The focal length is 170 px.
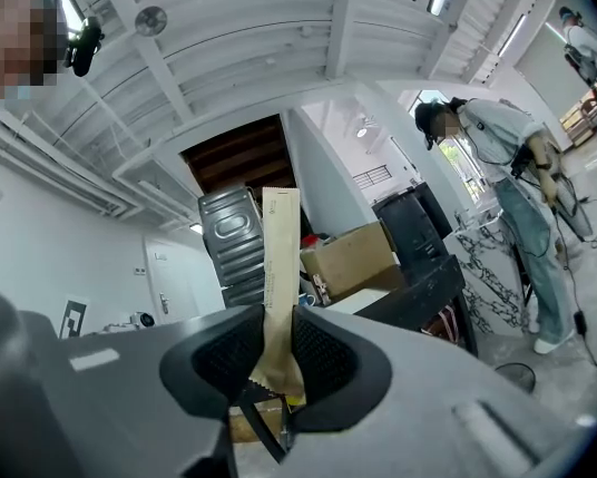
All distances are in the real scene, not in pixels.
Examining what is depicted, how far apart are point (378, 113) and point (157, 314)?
12.868 feet

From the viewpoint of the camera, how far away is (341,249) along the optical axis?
41.64 inches

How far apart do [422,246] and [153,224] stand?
3914mm

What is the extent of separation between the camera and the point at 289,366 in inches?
4.16

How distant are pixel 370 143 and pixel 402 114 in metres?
6.25

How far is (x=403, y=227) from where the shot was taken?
1434 mm

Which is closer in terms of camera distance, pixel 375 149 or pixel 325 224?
pixel 325 224

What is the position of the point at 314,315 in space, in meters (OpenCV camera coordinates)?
(0.010, 0.045, 0.096)

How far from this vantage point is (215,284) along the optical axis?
158.27 inches

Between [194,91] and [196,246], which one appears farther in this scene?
[196,246]

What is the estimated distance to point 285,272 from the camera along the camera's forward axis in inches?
4.42

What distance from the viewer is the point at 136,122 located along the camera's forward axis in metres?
0.97

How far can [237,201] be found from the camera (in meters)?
1.36

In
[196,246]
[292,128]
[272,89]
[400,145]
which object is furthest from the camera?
[196,246]

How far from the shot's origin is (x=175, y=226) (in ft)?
9.03

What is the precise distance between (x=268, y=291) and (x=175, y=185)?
9.020 feet

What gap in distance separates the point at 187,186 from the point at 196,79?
53.59 inches

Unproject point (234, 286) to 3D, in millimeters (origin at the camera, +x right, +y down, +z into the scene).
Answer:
(-484, 376, 1220)

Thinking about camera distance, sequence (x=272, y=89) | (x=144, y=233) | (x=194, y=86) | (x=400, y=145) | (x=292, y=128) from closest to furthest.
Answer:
(x=194, y=86)
(x=272, y=89)
(x=400, y=145)
(x=292, y=128)
(x=144, y=233)

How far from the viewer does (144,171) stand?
1.53 metres

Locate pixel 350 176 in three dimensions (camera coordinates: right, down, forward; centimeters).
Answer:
(46.7, -54.3, 140.8)

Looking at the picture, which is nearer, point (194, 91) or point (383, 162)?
point (194, 91)

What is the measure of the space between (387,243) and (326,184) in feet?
3.13
